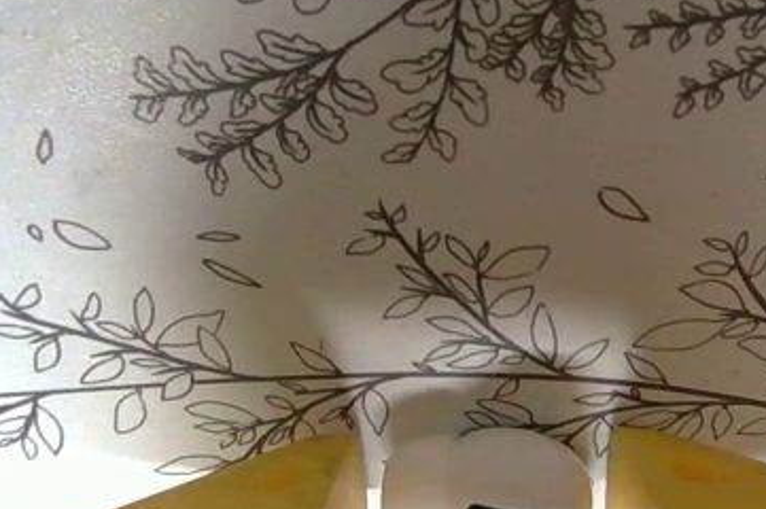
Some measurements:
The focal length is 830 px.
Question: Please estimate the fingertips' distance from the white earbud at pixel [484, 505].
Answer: The distance separating the white earbud at pixel [484, 505] from the fingertips is 7 mm.

